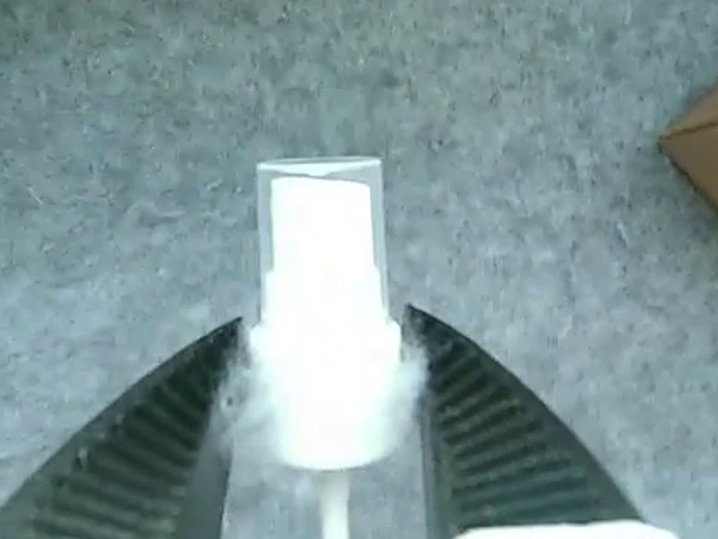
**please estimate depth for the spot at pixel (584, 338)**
0.254 metres

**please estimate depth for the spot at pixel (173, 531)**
0.086 metres

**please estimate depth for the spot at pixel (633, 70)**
0.254 metres

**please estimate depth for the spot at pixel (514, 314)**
0.252 metres

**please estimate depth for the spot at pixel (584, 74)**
0.253 metres

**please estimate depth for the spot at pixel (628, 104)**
0.254 metres

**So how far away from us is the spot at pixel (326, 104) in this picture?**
0.245 metres

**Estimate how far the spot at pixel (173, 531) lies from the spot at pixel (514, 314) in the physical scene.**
0.181 metres

